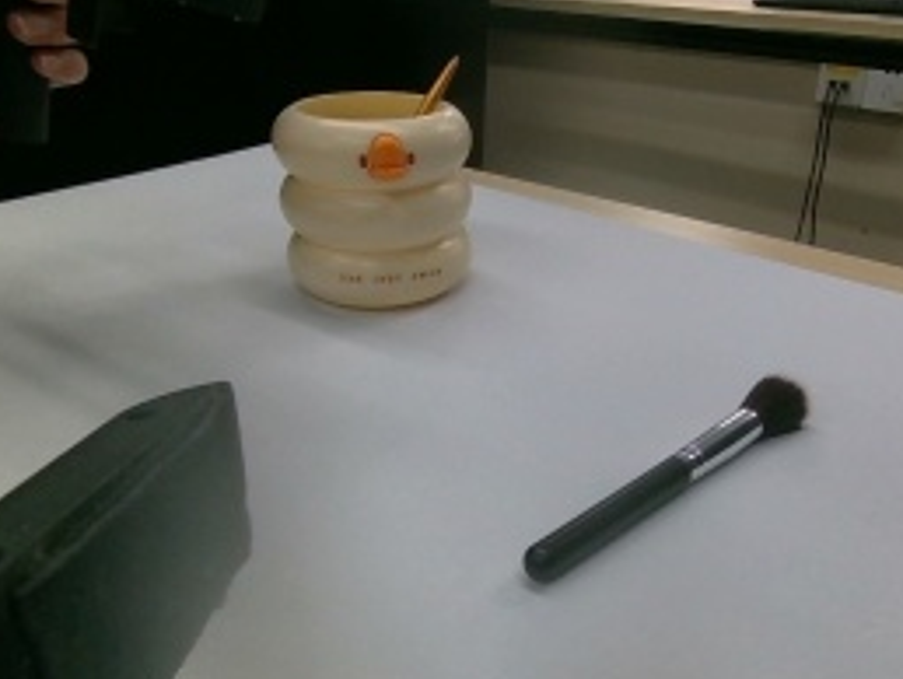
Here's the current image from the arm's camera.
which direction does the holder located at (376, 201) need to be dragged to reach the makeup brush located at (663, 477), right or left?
Right

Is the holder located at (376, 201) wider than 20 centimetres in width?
No

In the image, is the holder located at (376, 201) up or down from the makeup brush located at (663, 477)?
Up

